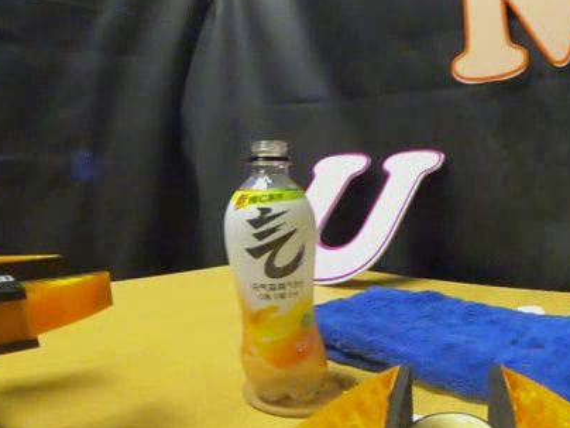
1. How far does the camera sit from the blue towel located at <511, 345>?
I'd estimate 34.8 cm.
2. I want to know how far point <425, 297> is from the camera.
I'd say 51.5 cm.
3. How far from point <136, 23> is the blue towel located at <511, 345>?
That's roughly 119.1 cm.
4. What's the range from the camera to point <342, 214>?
About 93.7 cm from the camera.
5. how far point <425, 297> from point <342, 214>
Close to 44.0 cm.
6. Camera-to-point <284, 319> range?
Looks like 33.6 cm.
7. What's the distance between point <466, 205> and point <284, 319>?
Roughly 52.9 cm.
